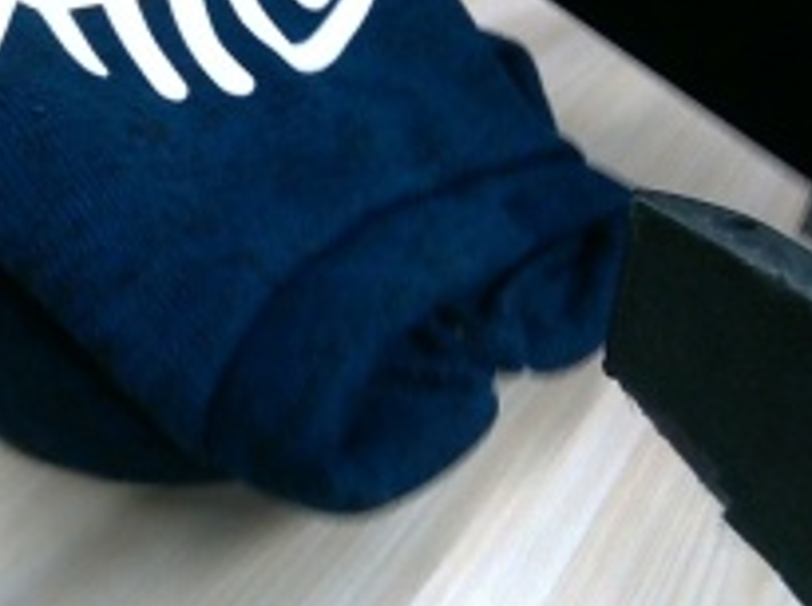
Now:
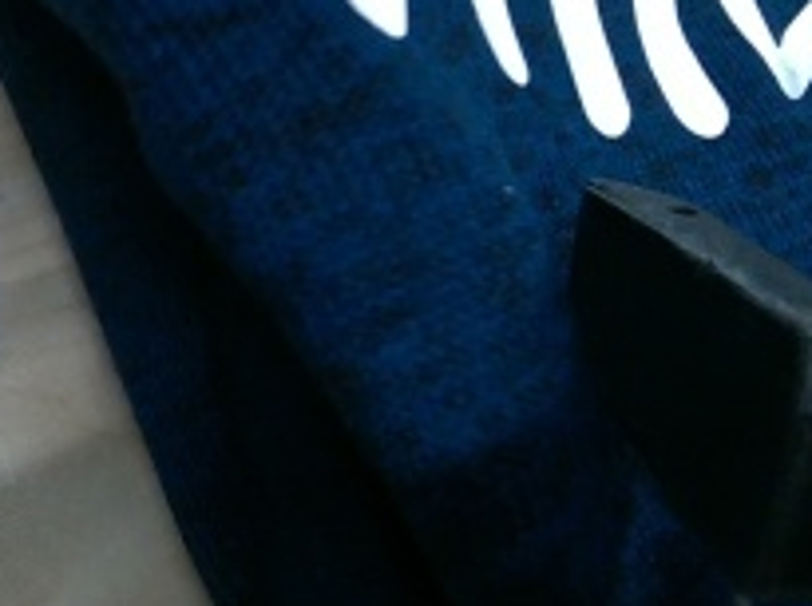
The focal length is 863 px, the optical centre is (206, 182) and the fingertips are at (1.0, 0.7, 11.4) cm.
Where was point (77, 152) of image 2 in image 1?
out of view
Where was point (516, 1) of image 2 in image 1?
[96, 41]
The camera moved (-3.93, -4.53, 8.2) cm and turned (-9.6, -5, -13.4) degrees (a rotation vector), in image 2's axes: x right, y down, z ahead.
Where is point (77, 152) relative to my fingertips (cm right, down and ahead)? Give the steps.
In image 1: out of view, so can't triangulate
Estimated depth ≈ 11.0 cm
Right of the camera = (x - centre x) * depth / focal length = (77 - 206) * 11.0 / 863 = -1.6 cm
Down from the camera = (y - centre y) * depth / focal length = (152 - 182) * 11.0 / 863 = -0.4 cm
From the fingertips = (right, down, depth) - fingertips = (-1.6, -0.4, 11.0) - (1.0, 0.7, 11.4) = (-2.6, -1.1, -0.4) cm
If I closed now, would that point be between the fingertips? maybe
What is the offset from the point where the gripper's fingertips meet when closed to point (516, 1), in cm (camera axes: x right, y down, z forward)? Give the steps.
In image 1: (96, 41)
Lens distortion: small
Corrected for the turn = (96, 41) rotated by (9.6, 5, 13.4) degrees = (222, -125)
Parallax in x = 222 - 516 = -294 px
Pixels from centre = 222 - 206 = 16 px
Depth = (focal length * move right - pixels from centre * move ahead) / parallax = (863 * (-3.93) - 16 * 8.2) / (-294) = (-3391.59 - 131.2) / (-294) = -3522.79 / (-294) = 12.0 cm
Right of the camera = (x - centre x) * depth / focal length = (516 - 206) * 12.0 / 863 = 4.3 cm
Down from the camera = (y - centre y) * depth / focal length = (1 - 182) * 12.0 / 863 = -2.5 cm
From the fingertips = (right, down, depth) - fingertips = (4.3, -2.5, 12.0) - (1.0, 0.7, 11.4) = (3.3, -3.2, 0.6) cm
If I closed now, would that point be between the fingertips? no
